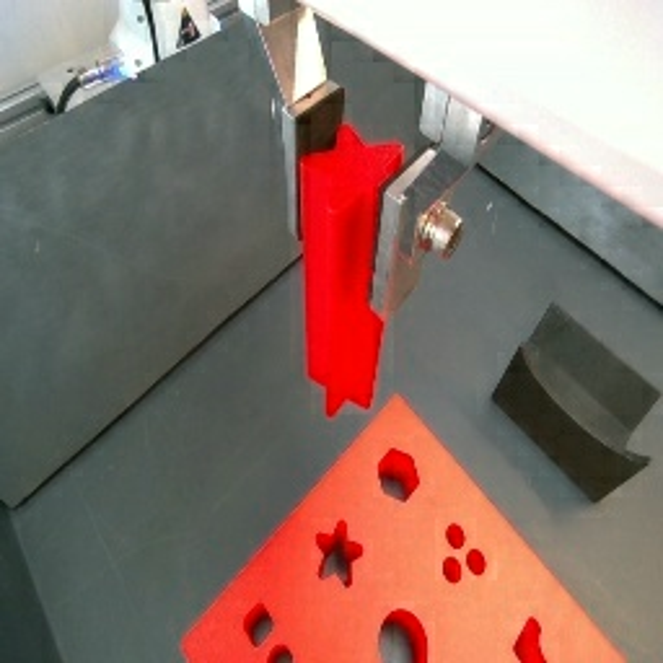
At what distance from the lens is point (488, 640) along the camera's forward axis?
0.950 ft

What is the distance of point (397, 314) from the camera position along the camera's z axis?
0.480 m

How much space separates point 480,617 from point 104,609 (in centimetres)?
30.3

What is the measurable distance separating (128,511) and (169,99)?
0.996 ft

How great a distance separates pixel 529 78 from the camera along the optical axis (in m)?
0.068

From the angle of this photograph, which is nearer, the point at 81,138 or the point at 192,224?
the point at 81,138

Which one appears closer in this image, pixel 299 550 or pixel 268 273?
pixel 299 550

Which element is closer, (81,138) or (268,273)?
(81,138)

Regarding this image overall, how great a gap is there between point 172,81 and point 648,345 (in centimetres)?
56.8

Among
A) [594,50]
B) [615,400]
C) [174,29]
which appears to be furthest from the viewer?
[174,29]

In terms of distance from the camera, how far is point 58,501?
376mm

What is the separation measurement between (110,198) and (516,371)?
41.1 centimetres

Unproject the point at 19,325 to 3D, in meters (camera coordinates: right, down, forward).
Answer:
(-0.272, -0.006, 0.358)

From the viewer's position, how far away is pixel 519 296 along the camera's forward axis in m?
0.494

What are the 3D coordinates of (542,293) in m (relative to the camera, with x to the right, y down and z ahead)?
(0.270, -0.037, 0.497)

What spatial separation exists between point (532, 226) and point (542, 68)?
0.545 m

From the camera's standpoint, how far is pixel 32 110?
0.639m

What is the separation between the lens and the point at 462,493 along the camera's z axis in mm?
336

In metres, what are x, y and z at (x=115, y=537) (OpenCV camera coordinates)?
(-0.188, 0.138, 0.363)

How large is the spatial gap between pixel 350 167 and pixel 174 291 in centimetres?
33.7

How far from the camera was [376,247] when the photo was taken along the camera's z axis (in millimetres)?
131

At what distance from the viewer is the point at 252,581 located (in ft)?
1.000

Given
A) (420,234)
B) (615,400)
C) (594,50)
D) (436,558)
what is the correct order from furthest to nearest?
(615,400), (436,558), (420,234), (594,50)
